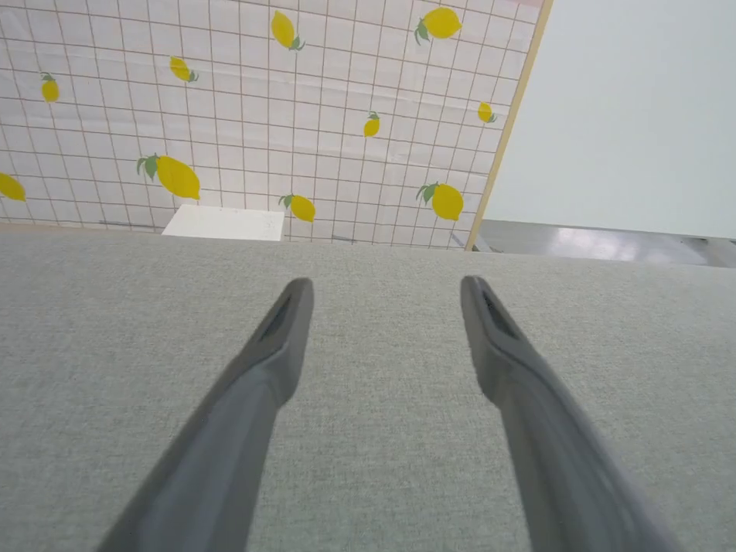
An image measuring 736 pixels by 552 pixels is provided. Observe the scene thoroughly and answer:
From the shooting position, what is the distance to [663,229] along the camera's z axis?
4.017ft

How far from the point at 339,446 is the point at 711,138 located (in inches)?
55.58

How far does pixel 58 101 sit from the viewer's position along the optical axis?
0.665m

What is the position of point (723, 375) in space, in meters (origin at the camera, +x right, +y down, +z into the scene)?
(0.268, 0.076, 0.275)

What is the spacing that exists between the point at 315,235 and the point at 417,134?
32.5 cm

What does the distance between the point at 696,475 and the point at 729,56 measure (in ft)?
4.067

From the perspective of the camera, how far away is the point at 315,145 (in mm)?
772

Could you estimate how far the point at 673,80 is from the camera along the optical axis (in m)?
0.928

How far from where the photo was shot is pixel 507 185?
1056 mm

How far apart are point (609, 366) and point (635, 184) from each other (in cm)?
110.6

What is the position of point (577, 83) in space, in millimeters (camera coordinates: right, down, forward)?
(525, -482, 909)

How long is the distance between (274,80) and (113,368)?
0.635 m

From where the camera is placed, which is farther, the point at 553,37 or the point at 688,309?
the point at 553,37

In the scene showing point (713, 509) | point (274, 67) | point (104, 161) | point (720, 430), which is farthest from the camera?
point (104, 161)

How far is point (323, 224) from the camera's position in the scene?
34.75 inches

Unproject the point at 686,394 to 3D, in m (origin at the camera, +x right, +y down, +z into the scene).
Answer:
(0.219, 0.082, 0.252)

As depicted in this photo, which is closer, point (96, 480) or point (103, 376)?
point (96, 480)

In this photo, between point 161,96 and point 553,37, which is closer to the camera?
point 161,96

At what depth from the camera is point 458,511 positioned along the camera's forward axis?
174mm

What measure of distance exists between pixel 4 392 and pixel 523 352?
25.6 cm

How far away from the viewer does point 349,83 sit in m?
0.711

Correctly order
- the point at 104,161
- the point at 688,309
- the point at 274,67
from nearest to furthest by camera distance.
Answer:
the point at 688,309 → the point at 274,67 → the point at 104,161

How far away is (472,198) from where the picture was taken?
887 millimetres
